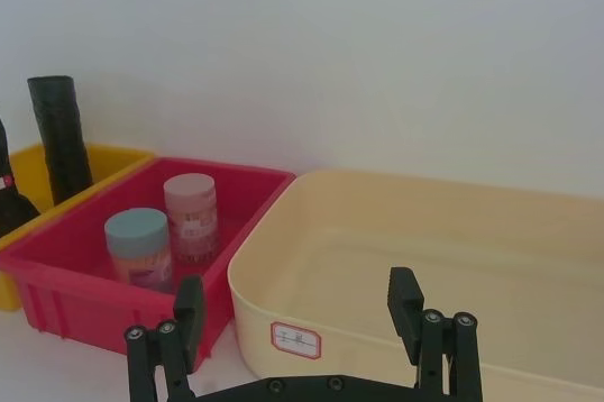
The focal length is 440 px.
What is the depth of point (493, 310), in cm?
38.3
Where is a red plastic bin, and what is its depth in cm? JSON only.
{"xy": [73, 298], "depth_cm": 32.2}
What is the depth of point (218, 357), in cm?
34.1
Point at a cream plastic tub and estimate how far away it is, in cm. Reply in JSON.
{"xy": [542, 264], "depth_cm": 43.2}
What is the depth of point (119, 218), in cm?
35.9
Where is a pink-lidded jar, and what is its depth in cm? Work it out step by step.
Pixel: (191, 199)
Opposite edges: (188, 174), (196, 261)
Apparent size = sqrt((196 - 188)^2 + (261 - 174)^2) = 87 px
Real size: about 8.7 cm
Distance from the camera = focal length * real size / apparent size = 440 * 8.7 / 87 = 44.0 cm
